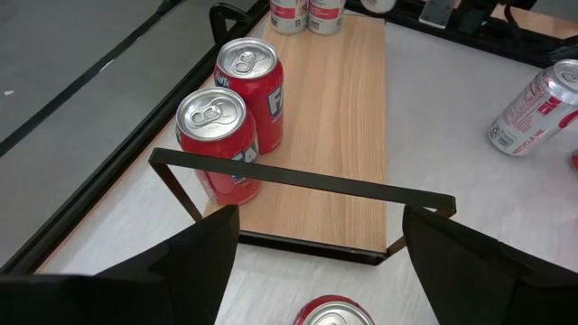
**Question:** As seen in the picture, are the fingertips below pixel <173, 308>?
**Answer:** no

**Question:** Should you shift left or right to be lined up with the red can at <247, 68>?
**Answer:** left

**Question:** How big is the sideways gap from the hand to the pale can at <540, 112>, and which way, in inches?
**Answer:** 11.3 inches right

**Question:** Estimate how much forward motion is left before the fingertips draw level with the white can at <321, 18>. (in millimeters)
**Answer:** 397 millimeters

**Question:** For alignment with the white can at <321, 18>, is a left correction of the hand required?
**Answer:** no

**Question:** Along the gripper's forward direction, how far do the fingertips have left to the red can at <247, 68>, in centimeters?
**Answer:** 17.0 centimeters

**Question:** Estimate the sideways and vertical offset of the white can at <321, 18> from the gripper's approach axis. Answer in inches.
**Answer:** 1.4 inches right, 4.5 inches up

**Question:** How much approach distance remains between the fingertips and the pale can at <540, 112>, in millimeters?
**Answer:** 251 millimeters

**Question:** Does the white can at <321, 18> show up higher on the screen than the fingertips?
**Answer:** yes

